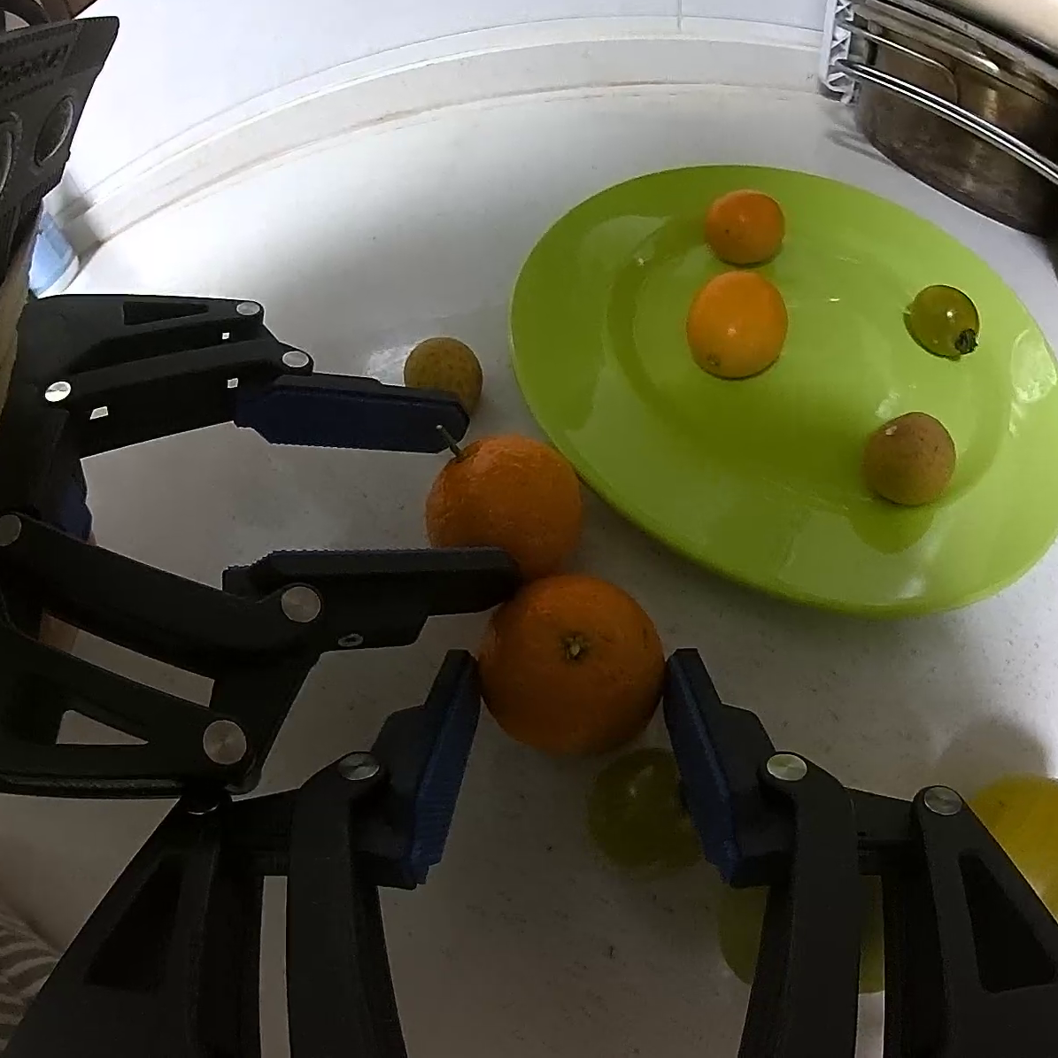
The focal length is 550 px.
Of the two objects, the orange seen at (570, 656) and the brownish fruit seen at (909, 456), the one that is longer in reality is the orange.
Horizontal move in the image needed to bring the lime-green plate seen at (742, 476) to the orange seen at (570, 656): left.
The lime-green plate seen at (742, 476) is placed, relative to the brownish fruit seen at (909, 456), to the left in this shot.
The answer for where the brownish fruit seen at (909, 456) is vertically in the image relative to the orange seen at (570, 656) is up.
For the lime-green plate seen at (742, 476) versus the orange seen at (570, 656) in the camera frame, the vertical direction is up.
